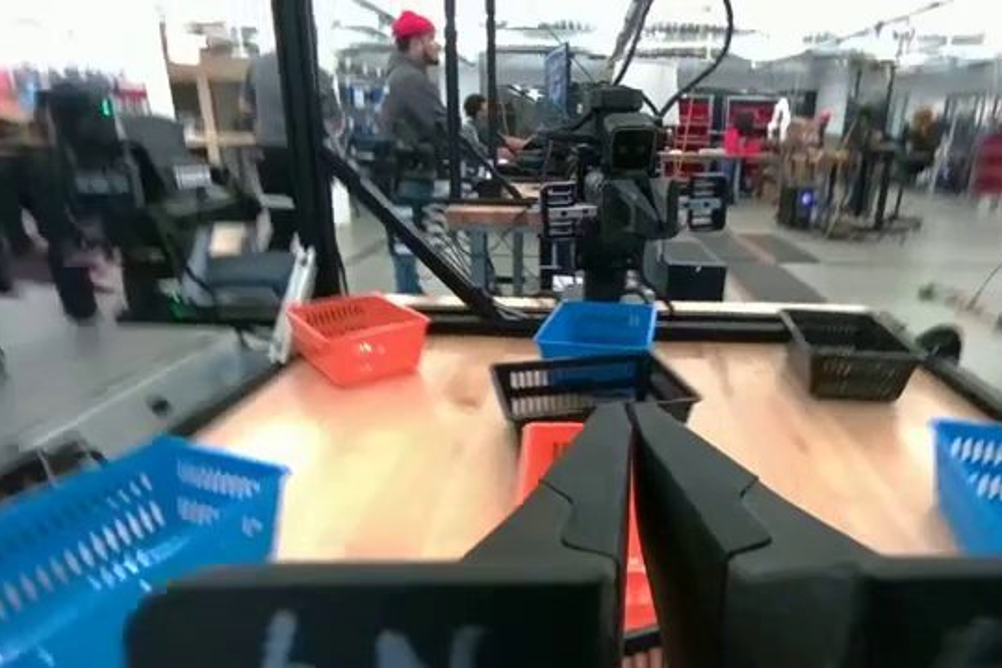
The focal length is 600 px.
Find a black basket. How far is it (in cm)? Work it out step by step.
Position in the image: (552, 390)
Endpoints: (497, 395), (690, 386)
Size in the image = sqrt((690 - 497)^2 + (395 - 386)^2) = 193 px
Actual size: about 17.2 cm
Distance from the camera = focal length * actual size / size in the image = 600 * 17.2 / 193 = 53.5 cm
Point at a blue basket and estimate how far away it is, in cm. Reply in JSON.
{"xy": [167, 513], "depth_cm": 39.3}
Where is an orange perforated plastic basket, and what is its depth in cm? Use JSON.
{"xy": [548, 436], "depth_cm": 41.8}
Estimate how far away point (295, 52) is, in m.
0.70
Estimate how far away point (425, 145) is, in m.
2.62
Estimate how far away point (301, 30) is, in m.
0.70
